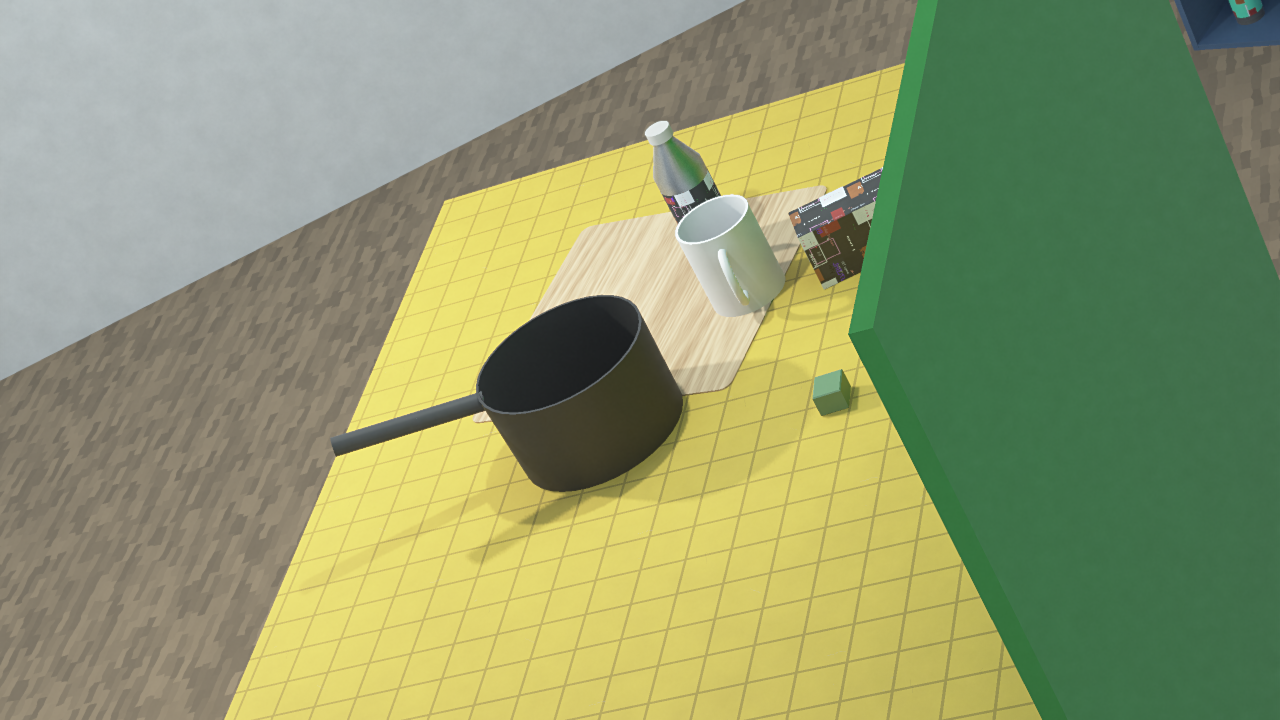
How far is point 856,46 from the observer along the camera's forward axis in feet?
17.103

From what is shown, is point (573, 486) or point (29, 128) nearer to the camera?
point (573, 486)

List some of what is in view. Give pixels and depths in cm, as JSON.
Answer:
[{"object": "pot", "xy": [552, 373], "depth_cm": 308.9}, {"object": "mug", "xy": [730, 255], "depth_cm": 305.3}]

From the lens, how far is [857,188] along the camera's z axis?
10.027 ft

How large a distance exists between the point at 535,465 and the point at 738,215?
39.0 cm

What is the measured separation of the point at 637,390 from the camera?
292.3 cm

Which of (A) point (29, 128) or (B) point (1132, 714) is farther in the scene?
(A) point (29, 128)

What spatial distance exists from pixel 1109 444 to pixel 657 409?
1.901 feet

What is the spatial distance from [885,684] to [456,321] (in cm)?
106.6

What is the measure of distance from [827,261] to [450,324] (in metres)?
0.562

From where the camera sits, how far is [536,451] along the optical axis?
2.941 m

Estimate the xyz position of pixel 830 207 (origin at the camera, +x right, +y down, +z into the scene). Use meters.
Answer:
(0.212, -0.170, 3.049)

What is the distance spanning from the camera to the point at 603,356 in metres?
3.087

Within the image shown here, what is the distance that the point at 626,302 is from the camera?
300.0 centimetres

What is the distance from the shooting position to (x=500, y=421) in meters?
2.941

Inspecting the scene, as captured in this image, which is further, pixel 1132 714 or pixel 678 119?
pixel 678 119

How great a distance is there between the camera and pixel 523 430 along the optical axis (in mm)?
2925

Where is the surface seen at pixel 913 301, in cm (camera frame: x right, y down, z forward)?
(21.1, -4.5, 211.8)
